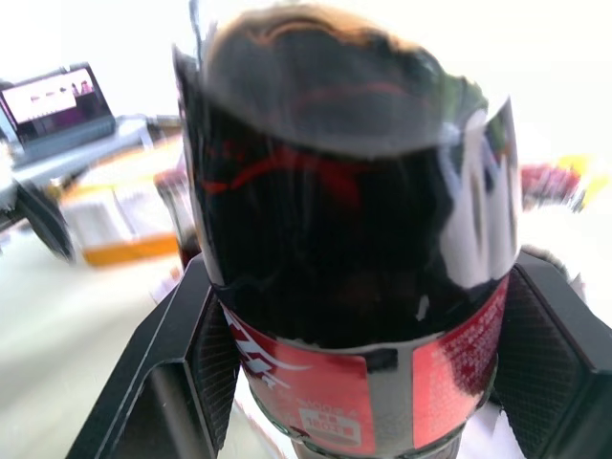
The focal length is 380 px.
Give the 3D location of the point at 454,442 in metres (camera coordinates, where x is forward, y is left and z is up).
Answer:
(0.070, -0.028, -0.040)

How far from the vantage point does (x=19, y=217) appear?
218 mm

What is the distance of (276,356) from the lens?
0.190 ft

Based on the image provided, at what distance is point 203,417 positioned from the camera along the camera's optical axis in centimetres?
6.2

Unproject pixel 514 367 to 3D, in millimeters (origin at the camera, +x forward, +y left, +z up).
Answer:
(67, -38, -25)

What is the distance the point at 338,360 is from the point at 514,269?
0.130 ft

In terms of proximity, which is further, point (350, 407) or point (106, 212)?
point (106, 212)

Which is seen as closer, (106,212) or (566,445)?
(566,445)

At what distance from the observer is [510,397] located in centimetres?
6.8

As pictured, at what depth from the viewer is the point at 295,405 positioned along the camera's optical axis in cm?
6.2

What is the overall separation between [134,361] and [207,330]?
0.46 inches

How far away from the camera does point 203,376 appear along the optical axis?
0.199ft

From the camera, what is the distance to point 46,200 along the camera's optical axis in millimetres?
229

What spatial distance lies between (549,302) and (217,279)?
0.055m

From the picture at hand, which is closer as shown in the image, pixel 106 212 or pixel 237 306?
pixel 237 306

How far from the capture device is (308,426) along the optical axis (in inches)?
2.47

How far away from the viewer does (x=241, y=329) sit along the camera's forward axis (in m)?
0.061

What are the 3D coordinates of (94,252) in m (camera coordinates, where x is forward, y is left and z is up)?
(0.482, 0.267, -0.031)

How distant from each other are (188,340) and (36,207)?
212 mm

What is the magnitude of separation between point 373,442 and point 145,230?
45.3 centimetres
